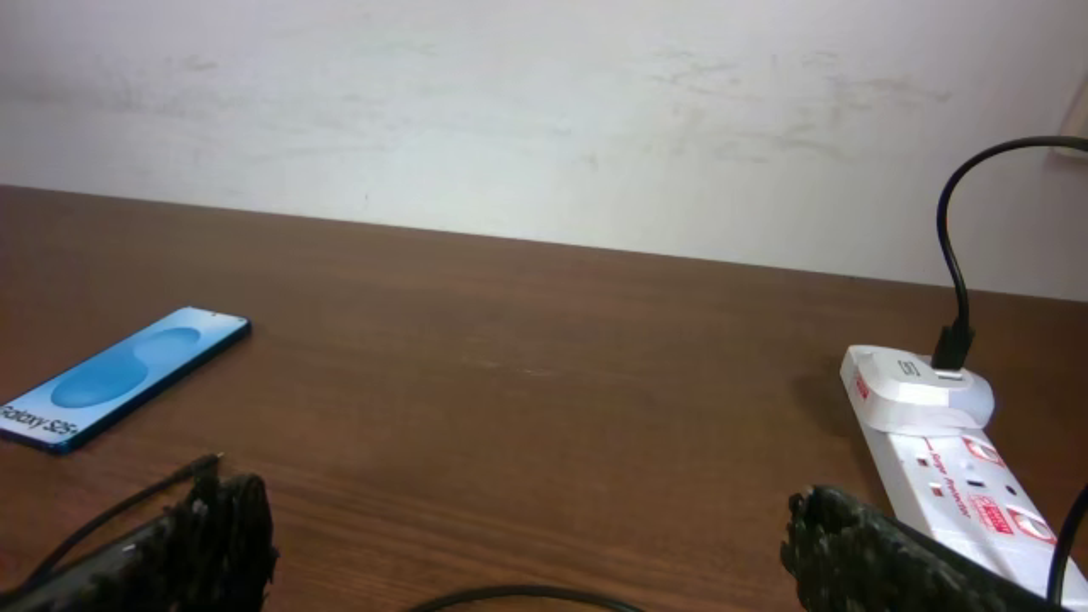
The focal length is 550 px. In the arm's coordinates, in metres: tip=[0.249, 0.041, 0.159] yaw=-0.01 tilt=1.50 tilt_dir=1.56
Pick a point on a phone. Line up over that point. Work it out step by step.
Phone: at (62, 413)
Where the gripper would land: below the image
Gap right in the image ≈ -0.308 m
Gap up in the image ≈ 0.206 m
Image right, in the arm's axes = (cos(yaw), sin(yaw)) = (cos(-0.01), sin(-0.01)) = (1.000, -0.010)
Image up, in the arm's axes = (-sin(yaw), cos(yaw)) = (0.010, 1.000)
Move = gap right × image right + gap up × image up = -0.308 × (1.000, -0.010) + 0.206 × (0.010, 1.000) = (-0.306, 0.209) m
Goal = tip + move = (0.249, 0.041) + (-0.306, 0.209) = (-0.057, 0.250) m
Length of the move = √((-0.306)² + 0.209²) = 0.371 m
Lined up already (within 0.02 m)? 0.371 ≥ 0.02, so no
